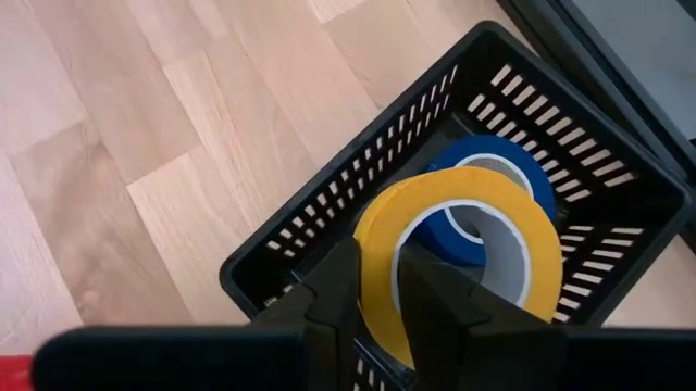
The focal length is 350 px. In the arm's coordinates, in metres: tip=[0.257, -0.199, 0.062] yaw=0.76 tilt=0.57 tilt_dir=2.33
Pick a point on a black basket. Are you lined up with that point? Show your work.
Black basket: pixel (325, 235)
Where the gripper would land: (380, 254)
Error right in the picture ≈ -0.021 m
Error up in the picture ≈ 0.013 m
Picture right, in the arm's axes = (cos(yaw), sin(yaw)) = (cos(0.76), sin(0.76)) = (0.725, 0.689)
Picture up, in the arm's axes = (-sin(yaw), cos(yaw)) = (-0.689, 0.725)
Move = error right · picture right + error up · picture up = -0.021 · (0.725, 0.689) + 0.013 · (-0.689, 0.725) = (-0.024, -0.005) m
Goal = tip + move = (0.257, -0.199) + (-0.024, -0.005) = (0.233, -0.204) m
Length of the move = √((-0.024)² + (-0.005)²) = 0.025 m
Lined up (within 0.02 m)? 0.025 ≥ 0.02, so no
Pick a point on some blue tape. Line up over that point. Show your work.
Blue tape: pixel (492, 146)
Where the gripper would land: (380, 254)
Error right in the picture ≈ 0.054 m
Error up in the picture ≈ 0.049 m
Picture right, in the arm's axes = (cos(yaw), sin(yaw)) = (cos(0.76), sin(0.76)) = (0.725, 0.689)
Picture up, in the arm's axes = (-sin(yaw), cos(yaw)) = (-0.689, 0.725)
Move = error right · picture right + error up · picture up = 0.054 · (0.725, 0.689) + 0.049 · (-0.689, 0.725) = (0.005, 0.073) m
Goal = tip + move = (0.257, -0.199) + (0.005, 0.073) = (0.262, -0.126) m
Length of the move = √(0.005² + 0.073²) = 0.073 m
Lined up already (within 0.02 m)? 0.073 ≥ 0.02, so no
